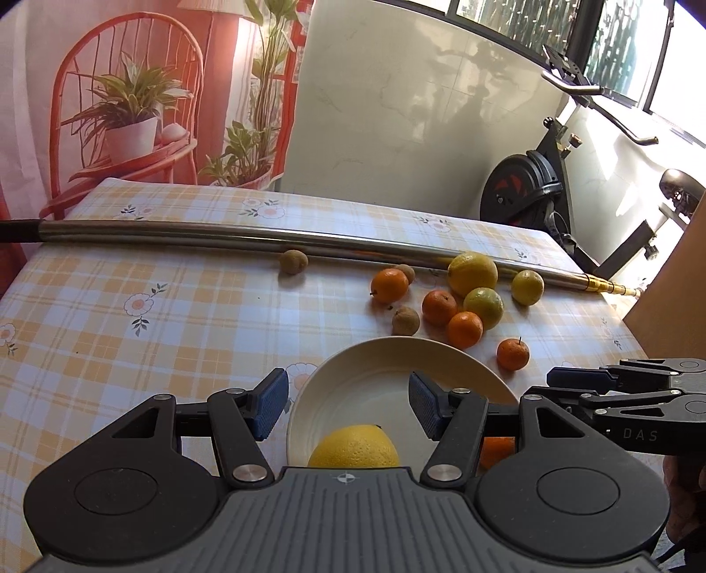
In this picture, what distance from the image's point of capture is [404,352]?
27.9 centimetres

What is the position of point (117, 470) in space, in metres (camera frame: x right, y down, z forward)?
(-0.050, 0.037, 0.051)

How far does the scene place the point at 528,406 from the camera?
8.4 cm

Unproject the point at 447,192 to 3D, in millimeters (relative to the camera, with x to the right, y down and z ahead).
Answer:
(510, -537, 1563)

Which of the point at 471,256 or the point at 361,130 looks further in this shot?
the point at 361,130

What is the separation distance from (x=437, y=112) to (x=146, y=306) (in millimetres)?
1446

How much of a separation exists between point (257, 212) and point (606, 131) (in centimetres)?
146.3

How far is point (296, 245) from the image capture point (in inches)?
14.48

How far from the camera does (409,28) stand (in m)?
1.006

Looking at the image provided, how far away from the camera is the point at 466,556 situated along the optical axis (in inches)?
1.48

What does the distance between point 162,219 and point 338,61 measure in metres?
1.120

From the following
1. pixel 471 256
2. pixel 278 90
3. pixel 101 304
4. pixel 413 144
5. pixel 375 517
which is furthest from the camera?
pixel 413 144

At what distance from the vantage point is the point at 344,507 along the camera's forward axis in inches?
2.02

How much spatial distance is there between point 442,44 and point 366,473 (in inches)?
61.40

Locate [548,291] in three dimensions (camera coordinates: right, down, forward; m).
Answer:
(0.314, -0.011, 0.447)

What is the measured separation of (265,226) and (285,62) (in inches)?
33.10

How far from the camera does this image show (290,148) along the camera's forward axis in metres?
1.301

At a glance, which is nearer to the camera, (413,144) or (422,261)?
(422,261)

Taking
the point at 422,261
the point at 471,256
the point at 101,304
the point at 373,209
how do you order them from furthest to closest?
the point at 373,209, the point at 422,261, the point at 471,256, the point at 101,304

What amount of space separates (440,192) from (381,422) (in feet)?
4.991

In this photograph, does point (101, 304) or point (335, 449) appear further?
point (101, 304)

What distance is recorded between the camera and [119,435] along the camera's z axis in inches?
2.62

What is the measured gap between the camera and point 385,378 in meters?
0.271
